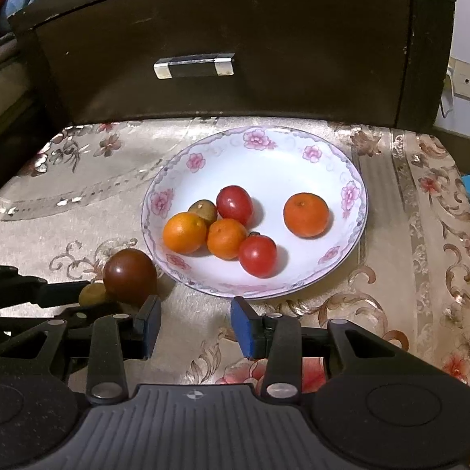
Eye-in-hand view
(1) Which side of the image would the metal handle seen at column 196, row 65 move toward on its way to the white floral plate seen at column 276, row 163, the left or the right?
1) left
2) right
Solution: 2) right
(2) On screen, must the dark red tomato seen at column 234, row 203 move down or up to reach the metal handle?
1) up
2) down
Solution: 1) up
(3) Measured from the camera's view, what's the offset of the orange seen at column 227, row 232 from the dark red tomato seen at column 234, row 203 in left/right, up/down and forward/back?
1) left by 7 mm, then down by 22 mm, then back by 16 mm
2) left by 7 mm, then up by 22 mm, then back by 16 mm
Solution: 1) left by 7 mm, then down by 22 mm, then back by 16 mm
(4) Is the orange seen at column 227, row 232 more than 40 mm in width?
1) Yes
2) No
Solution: 2) No
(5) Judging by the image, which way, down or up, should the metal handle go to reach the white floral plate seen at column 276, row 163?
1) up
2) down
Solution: 2) down
